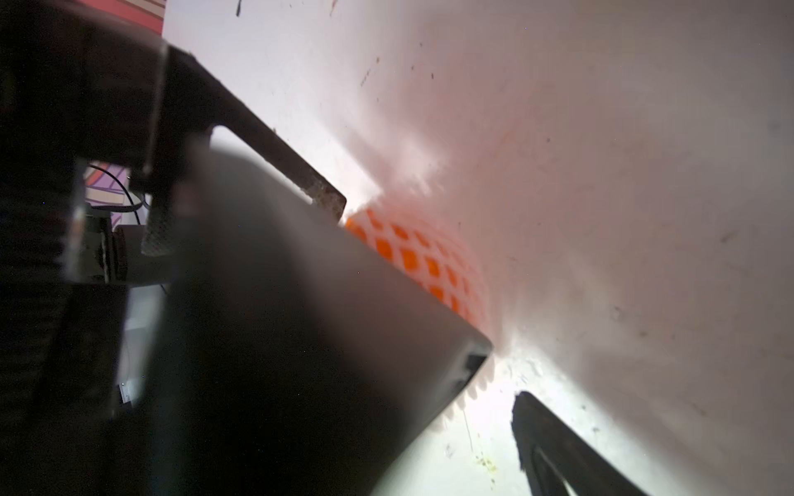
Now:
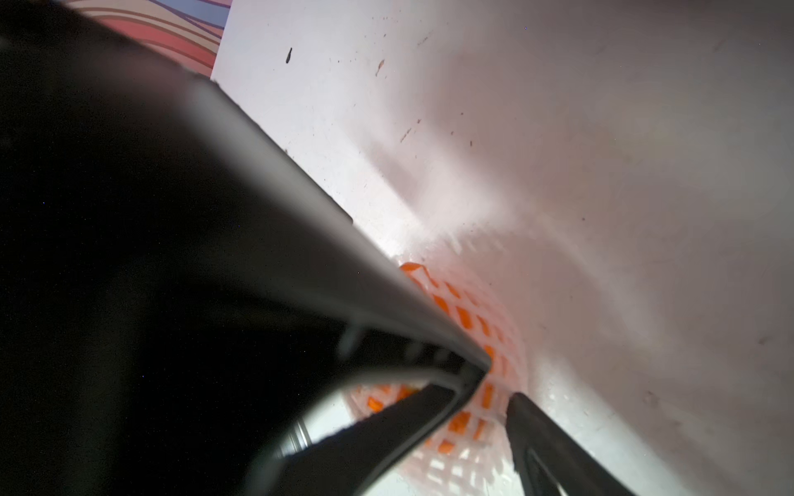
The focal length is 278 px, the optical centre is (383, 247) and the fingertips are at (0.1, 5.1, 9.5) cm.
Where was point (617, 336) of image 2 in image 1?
[583, 258]
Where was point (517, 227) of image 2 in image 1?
[482, 160]
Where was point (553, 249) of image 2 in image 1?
[518, 177]
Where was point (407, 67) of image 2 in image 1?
[362, 2]
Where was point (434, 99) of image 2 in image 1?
[393, 34]
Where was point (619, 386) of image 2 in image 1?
[587, 307]
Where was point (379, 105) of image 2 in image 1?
[336, 49]
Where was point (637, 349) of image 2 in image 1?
[603, 267]
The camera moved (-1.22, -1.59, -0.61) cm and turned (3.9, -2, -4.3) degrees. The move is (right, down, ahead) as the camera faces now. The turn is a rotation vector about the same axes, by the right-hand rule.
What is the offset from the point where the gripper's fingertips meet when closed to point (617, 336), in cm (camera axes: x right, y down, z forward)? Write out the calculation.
Match in image 1: (583, 258)
Lens distortion: small, but non-square pixels can throw off triangulation
Depth by eye ≈ 10.8 cm
Right of the camera ≈ 9.1 cm
Down from the camera ≈ 3.2 cm
Offset = (right, down, depth) − fingertips = (9.1, 3.2, 10.8) − (0.1, 5.1, 9.5) = (9.0, -1.9, 1.3) cm
If I closed now, would that point be between the fingertips? no
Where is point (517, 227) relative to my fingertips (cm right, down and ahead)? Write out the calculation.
Match in image 1: (482, 160)
Lens distortion: small, but non-square pixels can throw off triangulation
Depth by eye ≈ 13.2 cm
Right of the camera = (x − centre x) × depth / focal length = (517 − 383) × 13.2 / 278 = 6.4 cm
Down from the camera = (y − centre y) × depth / focal length = (227 − 247) × 13.2 / 278 = -0.9 cm
Offset = (right, down, depth) − fingertips = (6.4, -0.9, 13.2) − (0.1, 5.1, 9.5) = (6.3, -6.0, 3.7) cm
If I closed now, would that point be between the fingertips? no
